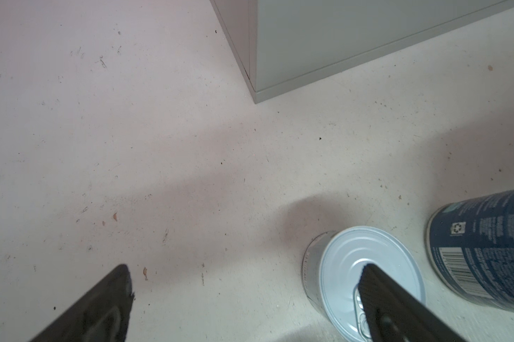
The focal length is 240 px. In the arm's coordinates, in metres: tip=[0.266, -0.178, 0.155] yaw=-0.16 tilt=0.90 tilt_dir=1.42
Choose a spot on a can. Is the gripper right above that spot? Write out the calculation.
Can: pixel (504, 240)
Spot straight below the gripper: (244, 270)
Error right in the picture ~ 0.188 m
Error up in the picture ~ 0.018 m
Picture right, in the arm's axes = (cos(yaw), sin(yaw)) = (cos(-0.16), sin(-0.16)) = (0.987, -0.159)
Picture up, in the arm's axes = (-sin(yaw), cos(yaw)) = (0.159, 0.987)
Move = error right * picture right + error up * picture up = 0.188 * (0.987, -0.159) + 0.018 * (0.159, 0.987) = (0.188, -0.012) m
Target = tip + move = (0.266, -0.178) + (0.188, -0.012) = (0.454, -0.190) m
Length of the move = sqrt(0.188**2 + (-0.012)**2) = 0.188 m
Lined up (within 0.02 m)? 0.188 >= 0.02, so no
